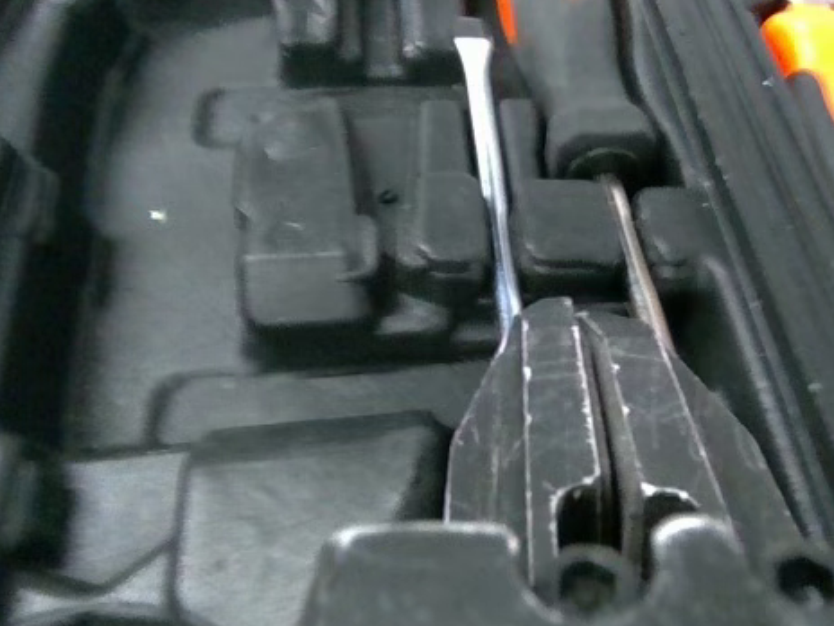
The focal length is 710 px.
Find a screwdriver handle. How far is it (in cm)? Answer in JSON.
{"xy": [554, 6], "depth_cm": 16.1}
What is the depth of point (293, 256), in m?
0.124
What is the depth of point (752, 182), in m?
0.135
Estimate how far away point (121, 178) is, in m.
0.146
